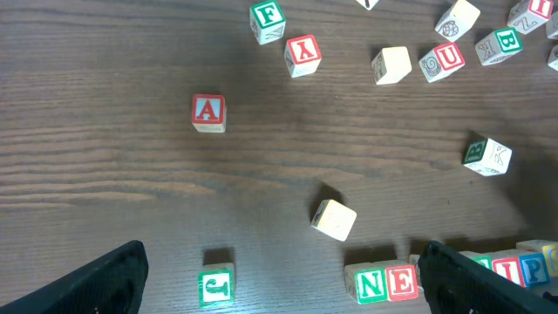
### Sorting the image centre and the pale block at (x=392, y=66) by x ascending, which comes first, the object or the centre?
the centre

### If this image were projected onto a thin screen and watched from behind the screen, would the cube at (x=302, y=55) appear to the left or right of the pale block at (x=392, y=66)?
right

